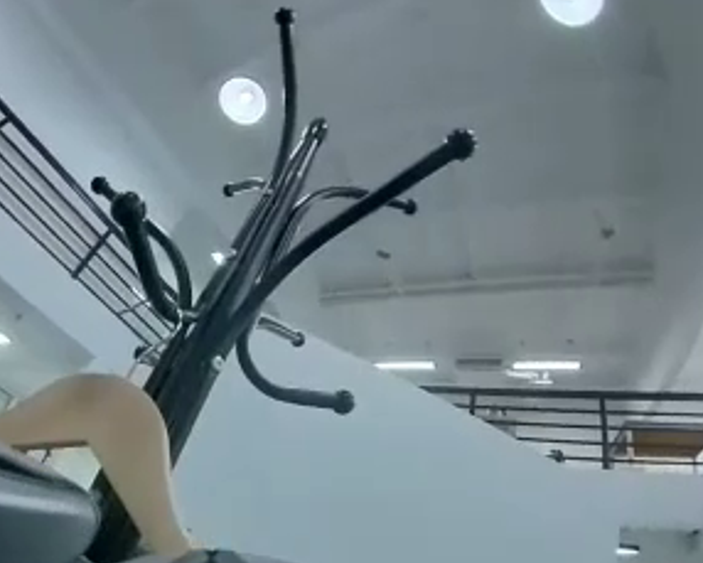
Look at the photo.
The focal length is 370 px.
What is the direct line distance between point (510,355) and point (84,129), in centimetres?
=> about 691.0 cm
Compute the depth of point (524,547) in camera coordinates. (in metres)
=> about 1.655 m
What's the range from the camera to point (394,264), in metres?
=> about 5.815 m
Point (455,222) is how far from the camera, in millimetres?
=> about 5282 mm
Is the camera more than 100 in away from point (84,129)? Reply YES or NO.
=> YES
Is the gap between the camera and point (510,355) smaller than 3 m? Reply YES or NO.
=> NO
